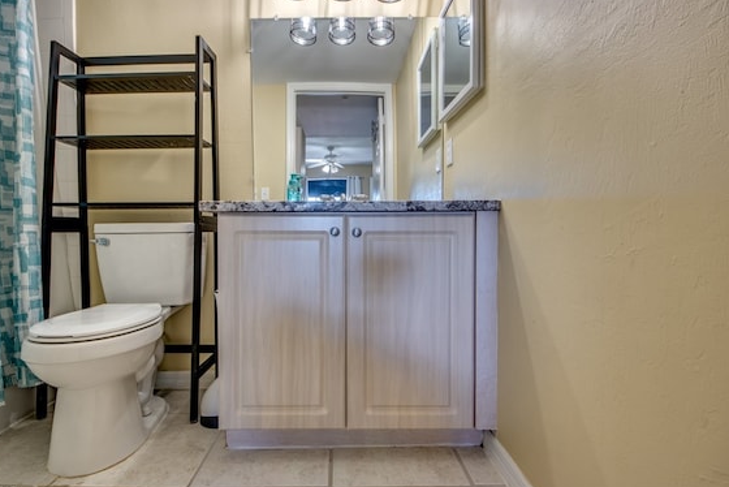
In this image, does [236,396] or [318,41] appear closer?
[236,396]

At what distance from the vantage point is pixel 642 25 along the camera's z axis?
638mm

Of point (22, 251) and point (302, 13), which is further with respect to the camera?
point (302, 13)

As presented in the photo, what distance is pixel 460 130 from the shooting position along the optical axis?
1504 mm

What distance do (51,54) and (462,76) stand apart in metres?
1.76

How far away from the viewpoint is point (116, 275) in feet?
5.47

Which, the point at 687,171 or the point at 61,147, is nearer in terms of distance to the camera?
the point at 687,171

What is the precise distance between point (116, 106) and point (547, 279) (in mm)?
2065

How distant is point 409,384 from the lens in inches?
49.1

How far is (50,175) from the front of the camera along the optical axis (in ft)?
5.14

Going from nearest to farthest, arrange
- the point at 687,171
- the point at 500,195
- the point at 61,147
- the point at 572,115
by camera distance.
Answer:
the point at 687,171, the point at 572,115, the point at 500,195, the point at 61,147

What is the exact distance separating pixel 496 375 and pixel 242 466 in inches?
34.8

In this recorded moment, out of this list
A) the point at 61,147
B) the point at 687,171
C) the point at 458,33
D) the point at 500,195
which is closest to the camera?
the point at 687,171

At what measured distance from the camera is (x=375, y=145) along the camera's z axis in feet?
6.39

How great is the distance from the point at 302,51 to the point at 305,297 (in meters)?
1.33

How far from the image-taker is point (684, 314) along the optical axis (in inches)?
23.2

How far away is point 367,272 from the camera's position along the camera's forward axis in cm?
122

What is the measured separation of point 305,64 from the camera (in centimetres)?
187

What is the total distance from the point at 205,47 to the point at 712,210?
1.86 m

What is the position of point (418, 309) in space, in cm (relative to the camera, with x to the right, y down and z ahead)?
(17, 21, 124)

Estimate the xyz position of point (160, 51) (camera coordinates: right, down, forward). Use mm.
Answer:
(-1043, -981, 1824)

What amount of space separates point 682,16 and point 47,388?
7.63 feet

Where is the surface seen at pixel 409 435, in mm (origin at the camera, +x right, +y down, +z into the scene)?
(155, 678, 1361)
